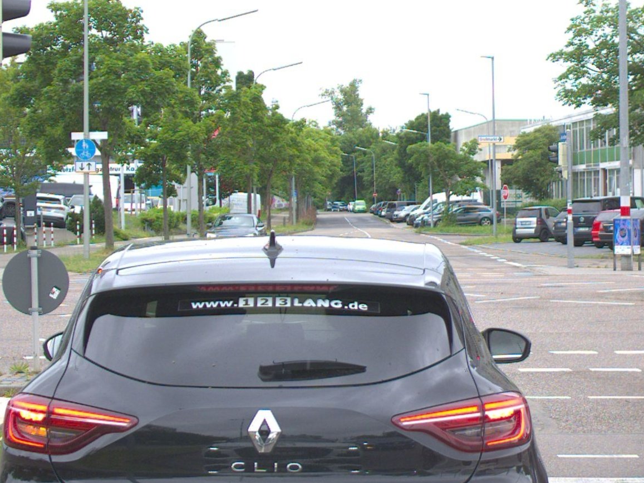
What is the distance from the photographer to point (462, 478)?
5.49m

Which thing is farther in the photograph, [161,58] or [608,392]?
[161,58]

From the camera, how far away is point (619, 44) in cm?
5657

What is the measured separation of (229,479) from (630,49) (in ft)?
175

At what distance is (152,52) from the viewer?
5600 centimetres

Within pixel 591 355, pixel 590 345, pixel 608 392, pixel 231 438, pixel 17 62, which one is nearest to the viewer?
pixel 231 438

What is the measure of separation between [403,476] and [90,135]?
5247cm

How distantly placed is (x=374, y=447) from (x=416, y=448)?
0.12m

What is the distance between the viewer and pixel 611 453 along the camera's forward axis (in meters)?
12.4

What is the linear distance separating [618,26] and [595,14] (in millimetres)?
1037

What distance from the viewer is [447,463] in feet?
17.4

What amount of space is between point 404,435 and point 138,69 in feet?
164

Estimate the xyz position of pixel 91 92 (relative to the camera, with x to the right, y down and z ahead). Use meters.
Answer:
(-6.61, -4.25, 54.85)

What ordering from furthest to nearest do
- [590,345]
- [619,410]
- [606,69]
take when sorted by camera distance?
[606,69] > [590,345] > [619,410]

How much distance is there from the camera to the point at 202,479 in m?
5.37

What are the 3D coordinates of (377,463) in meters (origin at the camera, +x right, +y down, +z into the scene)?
(0.15, 0.62, 5.33)

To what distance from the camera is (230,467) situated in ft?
17.4

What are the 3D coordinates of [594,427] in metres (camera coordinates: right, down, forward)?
(1.99, 1.36, 13.93)

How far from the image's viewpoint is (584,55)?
2276 inches

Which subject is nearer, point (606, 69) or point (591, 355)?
point (591, 355)

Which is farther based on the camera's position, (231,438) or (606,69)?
(606,69)

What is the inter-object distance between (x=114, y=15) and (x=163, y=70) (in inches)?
98.6

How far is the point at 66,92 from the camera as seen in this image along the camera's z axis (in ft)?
180
